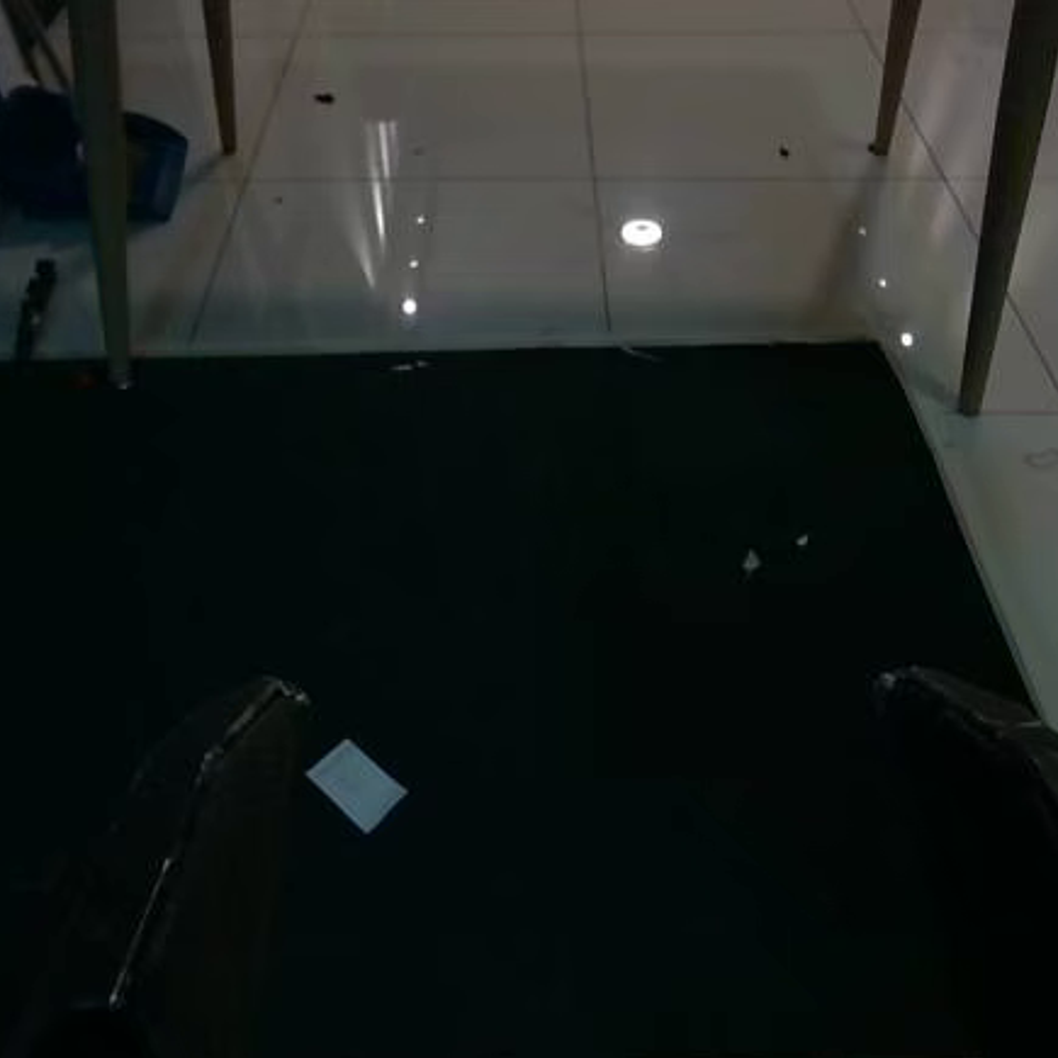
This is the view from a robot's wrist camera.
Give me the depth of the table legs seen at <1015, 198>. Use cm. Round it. 101 cm
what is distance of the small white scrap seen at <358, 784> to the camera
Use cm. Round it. 88 cm
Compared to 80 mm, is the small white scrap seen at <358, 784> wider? no
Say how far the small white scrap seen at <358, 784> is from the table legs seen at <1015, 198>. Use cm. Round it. 86 cm
